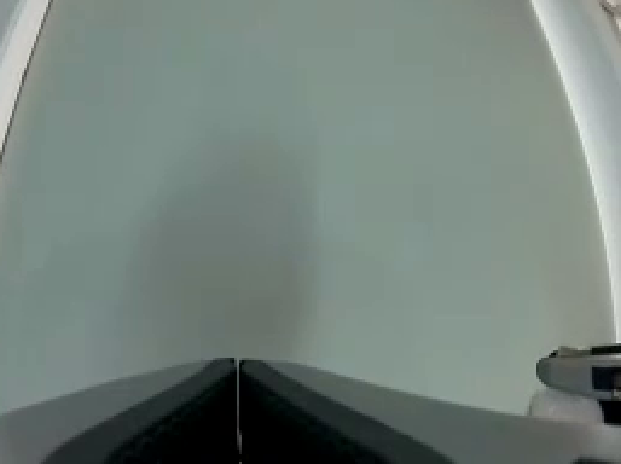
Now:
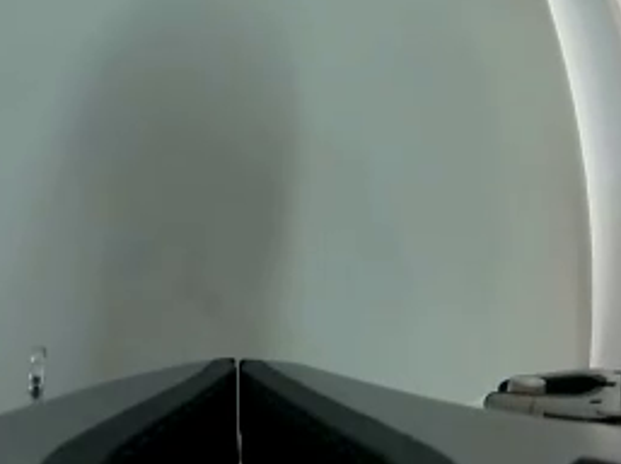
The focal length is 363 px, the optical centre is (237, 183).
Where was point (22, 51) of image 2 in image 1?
[132, 266]
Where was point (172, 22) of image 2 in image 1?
[236, 228]
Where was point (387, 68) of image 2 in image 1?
[405, 225]
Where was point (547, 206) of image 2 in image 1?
[559, 301]
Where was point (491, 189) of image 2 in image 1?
[501, 304]
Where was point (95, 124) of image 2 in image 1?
[190, 317]
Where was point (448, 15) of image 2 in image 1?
[460, 152]
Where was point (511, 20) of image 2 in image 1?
[522, 129]
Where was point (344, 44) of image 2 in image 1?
[368, 214]
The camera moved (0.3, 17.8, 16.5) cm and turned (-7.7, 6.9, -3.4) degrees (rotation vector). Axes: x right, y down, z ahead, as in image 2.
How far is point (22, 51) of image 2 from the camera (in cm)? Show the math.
Match in image 1: (132, 266)
Lens distortion: too large to triangulate
Depth by eye ≈ 33.4 cm
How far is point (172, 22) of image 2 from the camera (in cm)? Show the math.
Match in image 1: (236, 228)
Lens distortion: too large to triangulate
Depth by eye ≈ 39.8 cm
